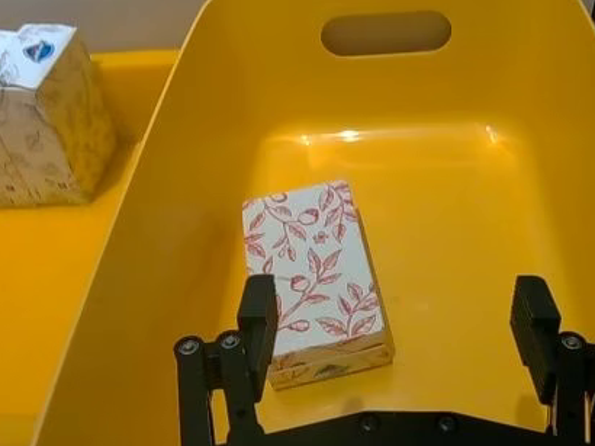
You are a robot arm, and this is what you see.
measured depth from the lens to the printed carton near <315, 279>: 29 cm
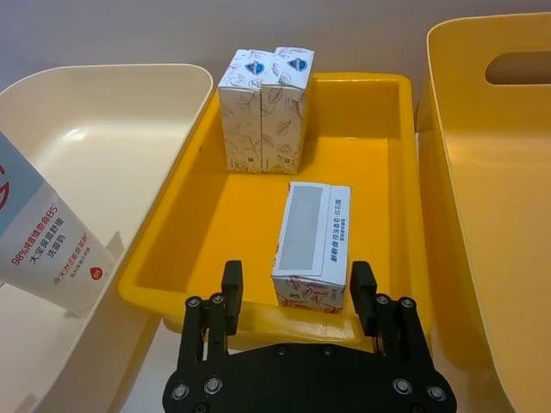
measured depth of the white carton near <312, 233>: 17 cm
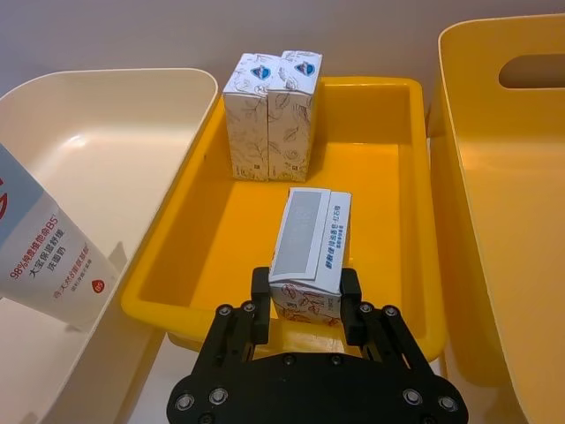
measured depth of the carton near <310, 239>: 17 cm
